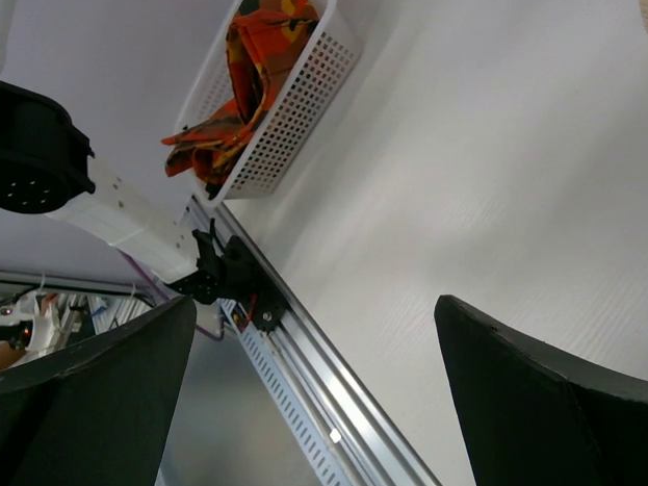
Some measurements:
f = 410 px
the spot at (491,444) depth: 10.0 centimeters
the spot at (134,157) z-depth: 77.7 centimeters
distance between the spot at (512,364) and the spot at (491,444): 2.6 centimeters
the spot at (255,148) to the spot at (512,364) depth separation: 47.7 centimeters
